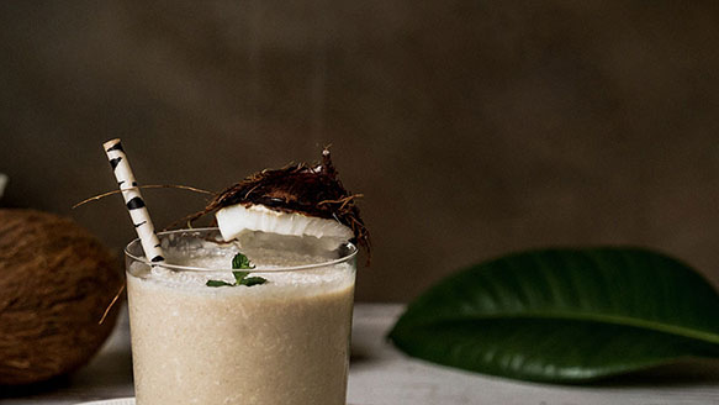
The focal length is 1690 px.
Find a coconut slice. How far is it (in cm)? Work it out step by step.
Position in the image: (290, 206)
Edges: (191, 215), (358, 208)
Size in the image = sqrt((358 - 191)**2 + (215 - 208)**2) = 167 px
Physical size ~ 6.3 cm
Distance from the camera = focal length * physical size / size in the image = 1690 * 6.3 / 167 = 63.8 cm
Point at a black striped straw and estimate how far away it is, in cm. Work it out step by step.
Position in the image: (133, 200)
Edges: (110, 140), (158, 262)
Size in the image = sqrt((158 - 110)**2 + (262 - 140)**2) = 131 px
Physical size ~ 5.1 cm
Distance from the camera = focal length * physical size / size in the image = 1690 * 5.1 / 131 = 65.8 cm
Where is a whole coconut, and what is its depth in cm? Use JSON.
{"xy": [17, 295], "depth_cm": 83.4}
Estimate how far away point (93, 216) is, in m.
1.091
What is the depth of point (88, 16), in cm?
105.9
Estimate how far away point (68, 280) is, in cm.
84.8
